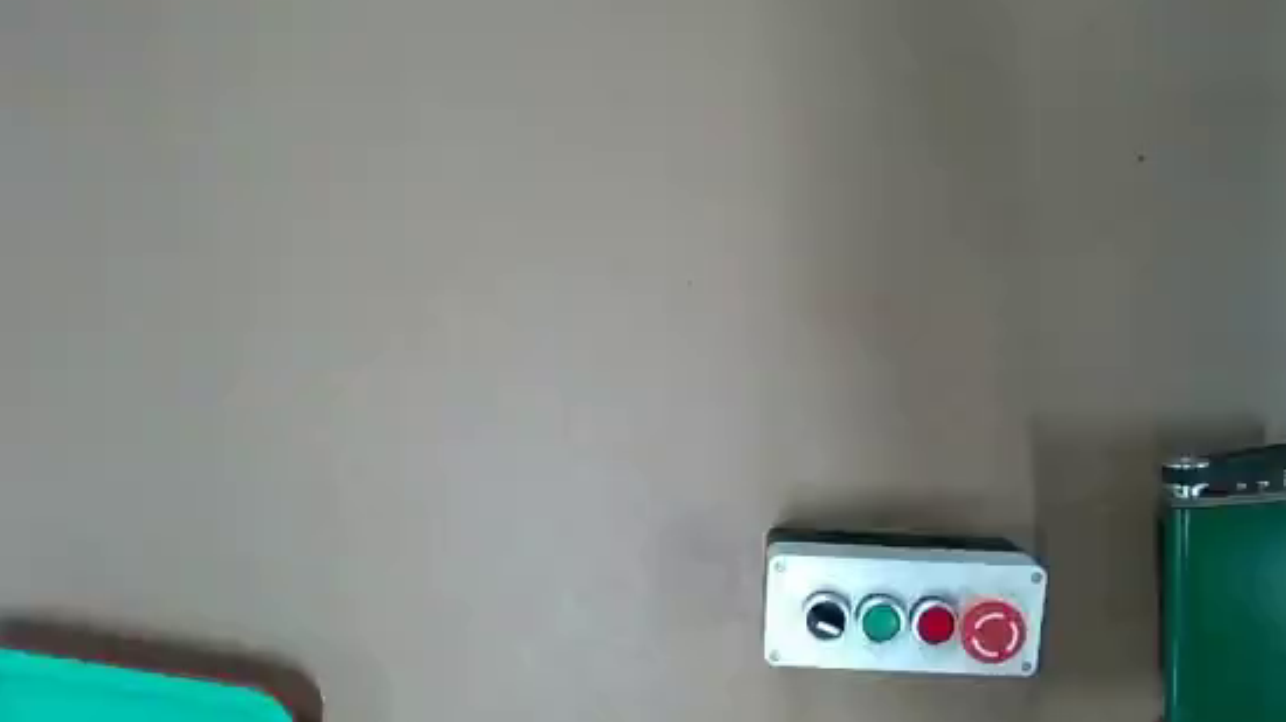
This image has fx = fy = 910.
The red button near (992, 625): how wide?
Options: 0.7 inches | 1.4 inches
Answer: 1.4 inches
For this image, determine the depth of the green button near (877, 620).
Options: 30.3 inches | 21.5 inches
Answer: 21.5 inches
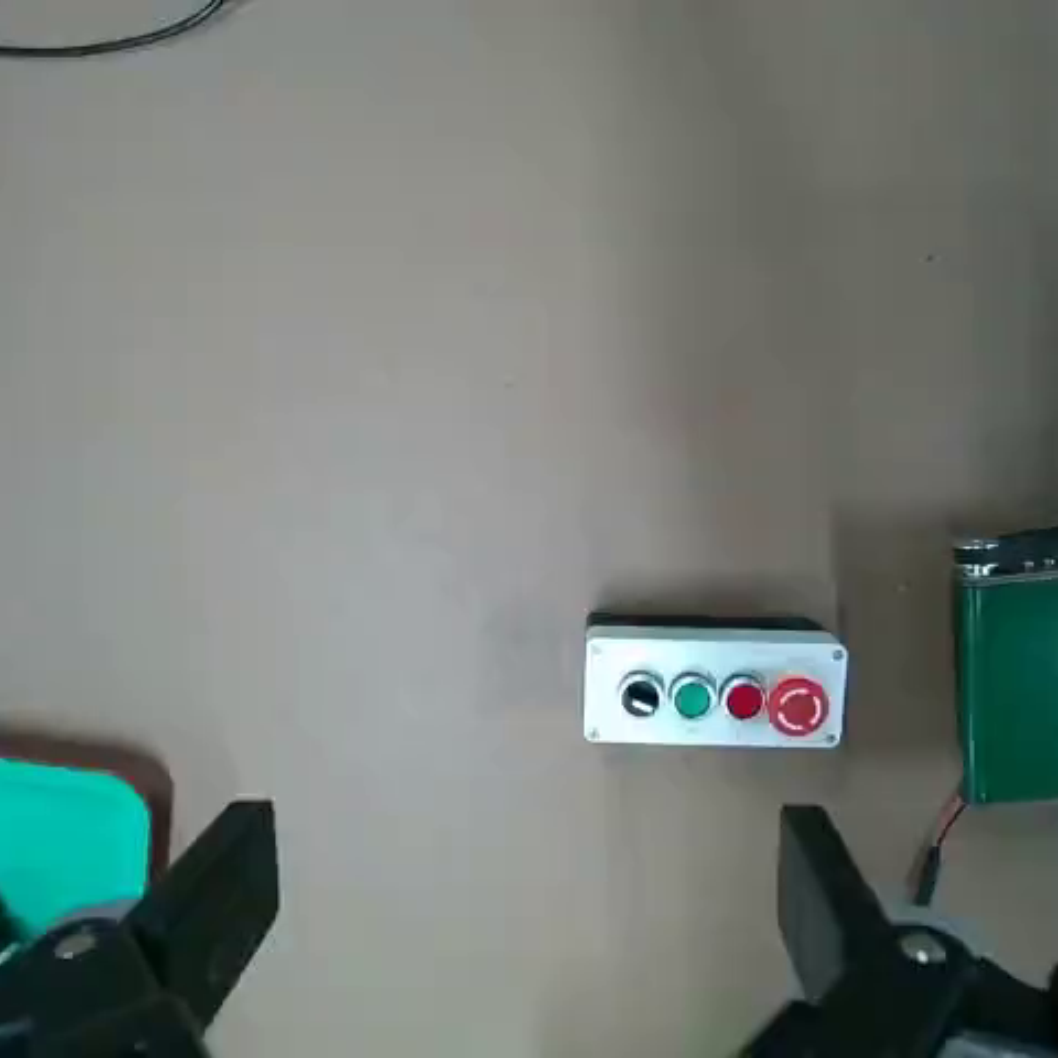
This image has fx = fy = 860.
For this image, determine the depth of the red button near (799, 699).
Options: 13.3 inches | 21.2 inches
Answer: 21.2 inches
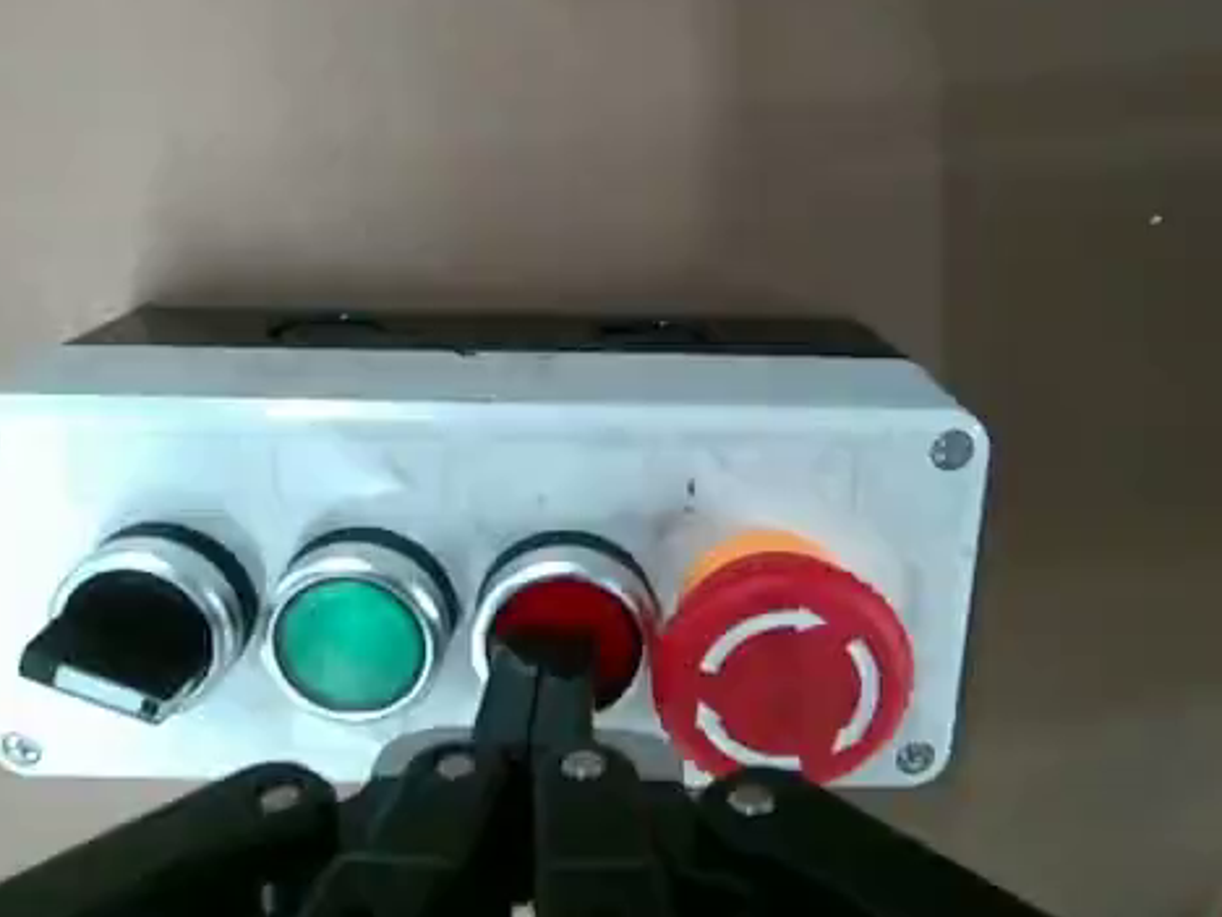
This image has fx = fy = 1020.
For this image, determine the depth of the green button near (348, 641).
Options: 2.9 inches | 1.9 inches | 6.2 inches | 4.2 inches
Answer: 6.2 inches
